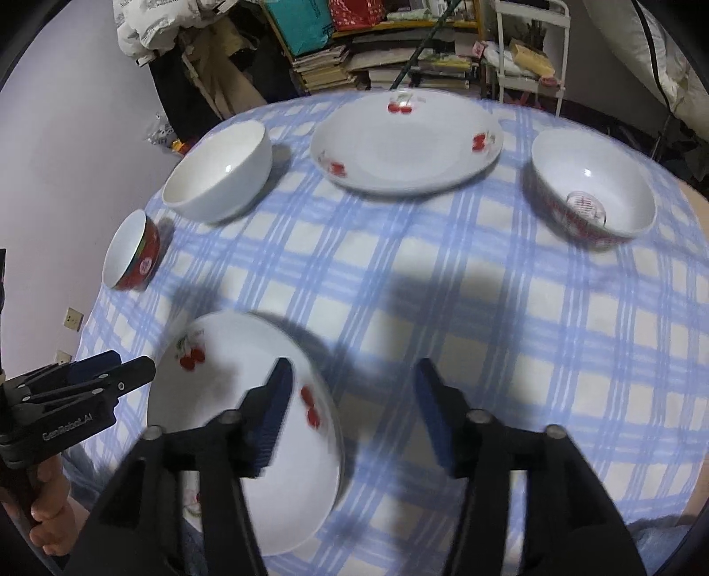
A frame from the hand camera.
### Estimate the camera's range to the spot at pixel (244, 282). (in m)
0.222

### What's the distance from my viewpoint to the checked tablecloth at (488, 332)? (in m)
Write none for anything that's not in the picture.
0.158

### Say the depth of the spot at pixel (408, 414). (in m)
0.153

